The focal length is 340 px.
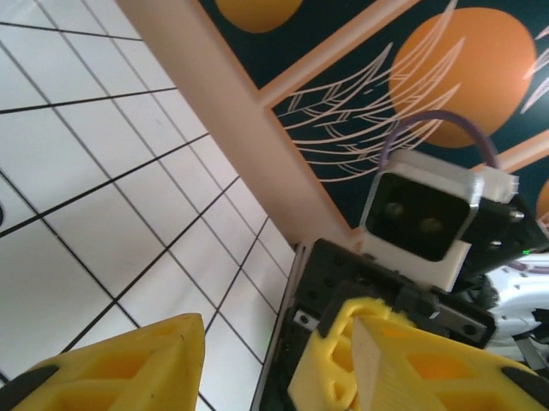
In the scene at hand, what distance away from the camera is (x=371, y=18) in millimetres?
583

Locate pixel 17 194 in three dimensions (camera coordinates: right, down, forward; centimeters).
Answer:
(-21.8, -1.1, 28.6)

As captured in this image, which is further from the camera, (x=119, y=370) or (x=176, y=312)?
(x=176, y=312)

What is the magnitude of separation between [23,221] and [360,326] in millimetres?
302

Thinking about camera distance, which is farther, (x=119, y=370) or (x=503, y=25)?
(x=503, y=25)

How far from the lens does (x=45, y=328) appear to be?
0.835 feet

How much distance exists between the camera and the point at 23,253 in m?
0.268

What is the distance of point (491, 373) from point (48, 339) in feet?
0.958

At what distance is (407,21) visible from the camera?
22.57 inches

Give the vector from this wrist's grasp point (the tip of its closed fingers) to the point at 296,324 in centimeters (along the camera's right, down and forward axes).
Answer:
(1.4, 4.1, 12.6)

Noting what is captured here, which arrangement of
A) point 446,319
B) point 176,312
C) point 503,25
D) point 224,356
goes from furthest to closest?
1. point 503,25
2. point 224,356
3. point 176,312
4. point 446,319

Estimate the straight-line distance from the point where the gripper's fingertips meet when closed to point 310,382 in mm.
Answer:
57

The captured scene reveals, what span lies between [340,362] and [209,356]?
0.910ft

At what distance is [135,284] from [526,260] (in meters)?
0.400

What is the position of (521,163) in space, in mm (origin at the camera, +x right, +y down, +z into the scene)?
(460, -82, 622)

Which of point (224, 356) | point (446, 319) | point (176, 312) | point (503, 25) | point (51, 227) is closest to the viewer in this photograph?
point (446, 319)

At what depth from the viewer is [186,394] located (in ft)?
0.256

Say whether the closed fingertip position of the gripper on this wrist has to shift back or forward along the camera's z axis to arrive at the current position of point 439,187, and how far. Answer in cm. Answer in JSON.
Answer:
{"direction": "forward", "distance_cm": 4.8}

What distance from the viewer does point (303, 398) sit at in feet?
0.454

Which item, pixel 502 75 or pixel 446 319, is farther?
pixel 502 75

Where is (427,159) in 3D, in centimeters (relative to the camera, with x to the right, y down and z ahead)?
(7.0, -2.2, 15.3)

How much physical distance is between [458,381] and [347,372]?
0.081 m

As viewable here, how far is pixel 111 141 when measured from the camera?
0.415 meters

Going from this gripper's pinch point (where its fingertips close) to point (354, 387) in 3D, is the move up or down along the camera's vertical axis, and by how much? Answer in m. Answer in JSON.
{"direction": "down", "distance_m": 0.034}

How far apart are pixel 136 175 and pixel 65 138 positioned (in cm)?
8.8

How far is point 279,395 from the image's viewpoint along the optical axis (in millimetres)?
431

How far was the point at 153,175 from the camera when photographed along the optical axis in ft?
1.477
